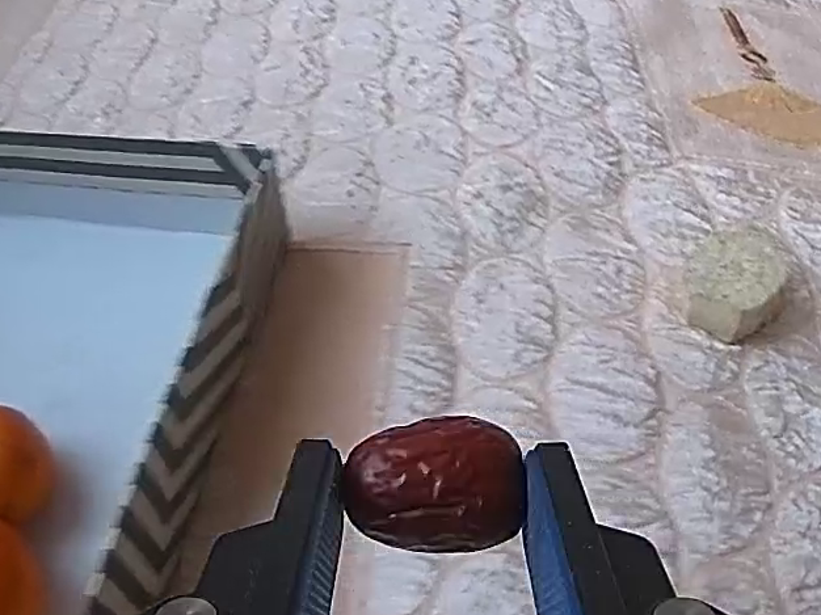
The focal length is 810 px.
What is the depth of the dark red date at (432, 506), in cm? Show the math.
Actual span ≈ 2.1 cm
Edges: (432, 417), (432, 555)
Span in the image = 555 − 417 = 138 px
Depth = focal length × actual span ÷ span in the image = 810 × 2.1 ÷ 138 = 12.3 cm
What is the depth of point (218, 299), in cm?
18.8
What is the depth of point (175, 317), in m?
0.226
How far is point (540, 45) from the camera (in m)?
0.325
